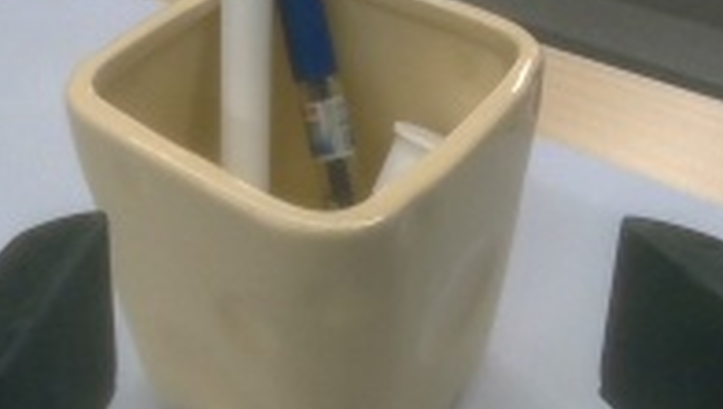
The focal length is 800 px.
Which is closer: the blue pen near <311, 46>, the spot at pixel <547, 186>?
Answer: The blue pen near <311, 46> is in front.
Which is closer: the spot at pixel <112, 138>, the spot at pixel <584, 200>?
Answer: The spot at pixel <112, 138> is in front.
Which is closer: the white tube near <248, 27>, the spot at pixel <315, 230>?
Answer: The spot at pixel <315, 230> is in front.
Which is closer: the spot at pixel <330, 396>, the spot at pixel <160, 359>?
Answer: The spot at pixel <330, 396> is in front.
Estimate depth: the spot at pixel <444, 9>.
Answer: Somewhere near 18.6 centimeters.
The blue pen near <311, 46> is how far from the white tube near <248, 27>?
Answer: I'd say 1.9 centimeters.
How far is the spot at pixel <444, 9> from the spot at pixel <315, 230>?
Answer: ~7.5 centimeters
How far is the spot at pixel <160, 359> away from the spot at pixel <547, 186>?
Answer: I'd say 16.8 centimeters.
